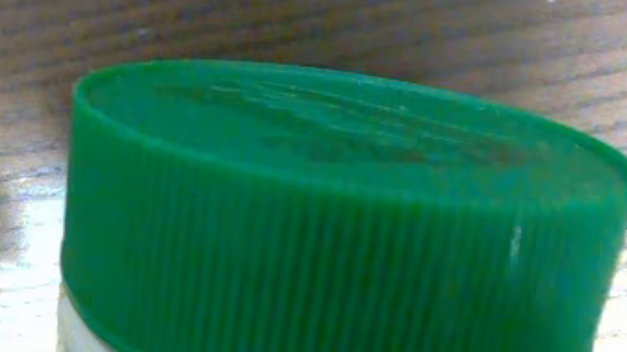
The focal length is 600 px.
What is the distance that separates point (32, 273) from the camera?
11.1 cm

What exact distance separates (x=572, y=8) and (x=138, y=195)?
3.40 inches

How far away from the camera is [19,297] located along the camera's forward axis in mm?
113

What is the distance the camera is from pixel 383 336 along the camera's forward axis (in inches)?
2.24

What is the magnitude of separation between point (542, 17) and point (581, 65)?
12mm

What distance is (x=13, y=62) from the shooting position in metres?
0.099

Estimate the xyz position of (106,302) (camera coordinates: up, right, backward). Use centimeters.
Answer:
(-1.3, -2.2, -6.1)

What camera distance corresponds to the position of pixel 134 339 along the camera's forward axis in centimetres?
5.9

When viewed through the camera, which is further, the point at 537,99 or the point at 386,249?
the point at 537,99

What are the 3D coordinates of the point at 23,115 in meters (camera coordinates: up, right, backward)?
(0.011, -0.052, -0.102)

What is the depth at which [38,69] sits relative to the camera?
10.0cm

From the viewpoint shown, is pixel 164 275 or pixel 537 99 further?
pixel 537 99

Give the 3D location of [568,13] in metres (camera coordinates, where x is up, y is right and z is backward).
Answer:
(0.028, 0.044, -0.110)

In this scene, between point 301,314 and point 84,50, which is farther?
point 84,50

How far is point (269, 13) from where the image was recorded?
4.05 inches

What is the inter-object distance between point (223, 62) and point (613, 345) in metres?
0.102

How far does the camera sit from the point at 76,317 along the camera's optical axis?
0.064m

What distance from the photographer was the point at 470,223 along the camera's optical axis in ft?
0.189

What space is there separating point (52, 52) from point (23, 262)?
4.1 cm

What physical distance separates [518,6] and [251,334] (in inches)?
3.14

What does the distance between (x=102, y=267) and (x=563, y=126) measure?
0.081m
